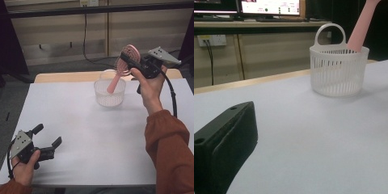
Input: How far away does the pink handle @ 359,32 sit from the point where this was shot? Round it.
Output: approx. 32 centimetres
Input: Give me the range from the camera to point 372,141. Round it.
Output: approx. 24 centimetres
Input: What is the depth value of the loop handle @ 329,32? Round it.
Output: approx. 160 centimetres
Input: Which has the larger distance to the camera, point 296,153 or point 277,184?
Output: point 296,153
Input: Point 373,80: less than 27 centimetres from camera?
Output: no
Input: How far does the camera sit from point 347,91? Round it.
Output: approx. 36 centimetres
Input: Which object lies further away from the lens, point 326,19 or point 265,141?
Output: point 326,19
